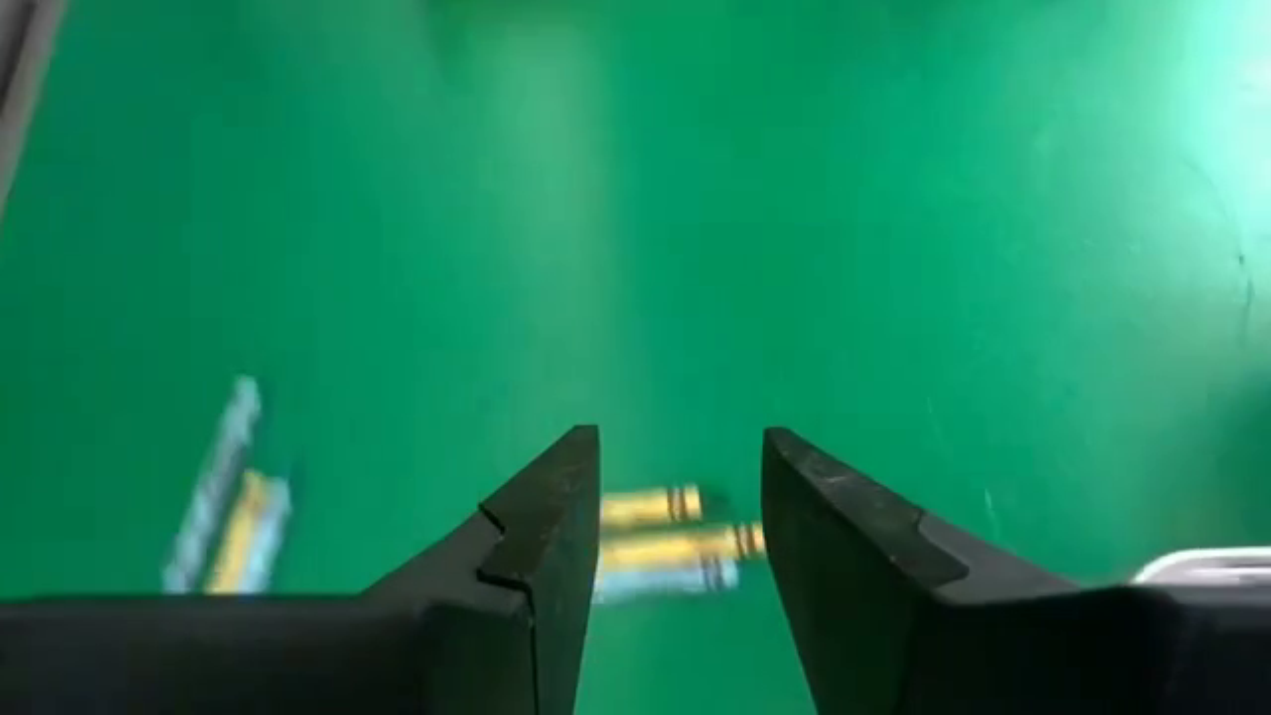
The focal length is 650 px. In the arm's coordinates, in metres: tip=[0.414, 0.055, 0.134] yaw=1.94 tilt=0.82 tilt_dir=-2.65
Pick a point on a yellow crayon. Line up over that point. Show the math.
Yellow crayon: pixel (668, 505)
Where the gripper would land: (704, 564)
Offset right in the picture ≈ -0.012 m
Offset up in the picture ≈ 0.021 m
Picture right, in the arm's axes = (cos(yaw), sin(yaw)) = (cos(1.94), sin(1.94)) = (-0.361, 0.933)
Picture up, in the arm's axes = (-sin(yaw), cos(yaw)) = (-0.933, -0.361)
Move = offset right · picture right + offset up · picture up = -0.012 · (-0.361, 0.933) + 0.021 · (-0.933, -0.361) = (-0.015, -0.019) m
Goal = tip + move = (0.414, 0.055) + (-0.015, -0.019) = (0.399, 0.036) m
Length of the move = √((-0.015)² + (-0.019)²) = 0.024 m
Already lined up (within 0.02 m)? 0.024 ≥ 0.02, so no
